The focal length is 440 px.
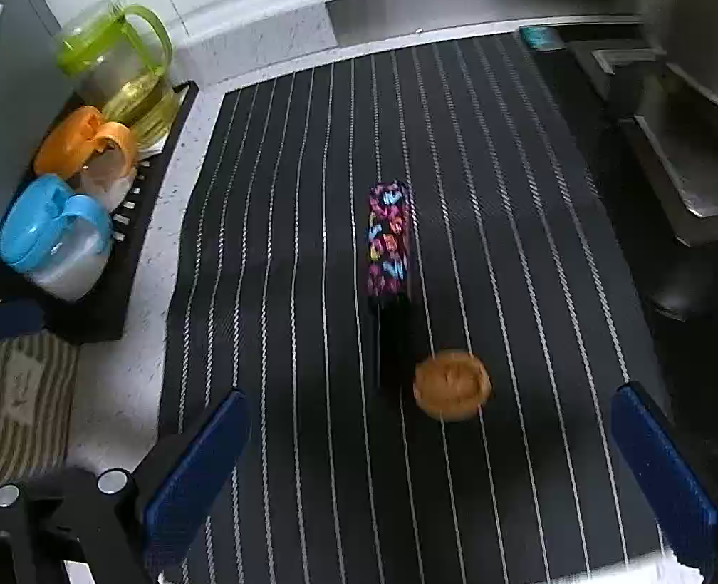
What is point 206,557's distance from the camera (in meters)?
0.214

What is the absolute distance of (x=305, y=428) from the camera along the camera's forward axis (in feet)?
0.774

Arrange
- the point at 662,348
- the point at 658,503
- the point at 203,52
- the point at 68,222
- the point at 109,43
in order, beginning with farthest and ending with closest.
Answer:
the point at 203,52
the point at 109,43
the point at 68,222
the point at 662,348
the point at 658,503

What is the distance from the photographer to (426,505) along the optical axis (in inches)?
7.87

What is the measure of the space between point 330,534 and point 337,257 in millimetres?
167

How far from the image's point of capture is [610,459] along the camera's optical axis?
182 mm

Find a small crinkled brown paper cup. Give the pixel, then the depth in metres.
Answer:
(453,383), 0.210 metres

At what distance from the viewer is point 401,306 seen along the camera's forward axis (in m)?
0.236

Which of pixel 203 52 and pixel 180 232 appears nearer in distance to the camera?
pixel 180 232

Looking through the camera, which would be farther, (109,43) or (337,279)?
(109,43)

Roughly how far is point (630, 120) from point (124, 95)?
47.5 cm

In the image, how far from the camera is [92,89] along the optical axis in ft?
1.134

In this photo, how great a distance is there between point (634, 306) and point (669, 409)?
0.063 m

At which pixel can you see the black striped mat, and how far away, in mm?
(300,448), 232 mm

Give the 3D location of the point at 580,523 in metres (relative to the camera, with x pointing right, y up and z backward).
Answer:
(0.103, -0.116, -0.173)

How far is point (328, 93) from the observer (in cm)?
36.8

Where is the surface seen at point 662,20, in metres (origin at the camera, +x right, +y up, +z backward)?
(0.172, 0.160, -0.175)

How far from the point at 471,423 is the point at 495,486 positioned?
3.5 centimetres

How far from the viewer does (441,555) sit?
0.612 ft
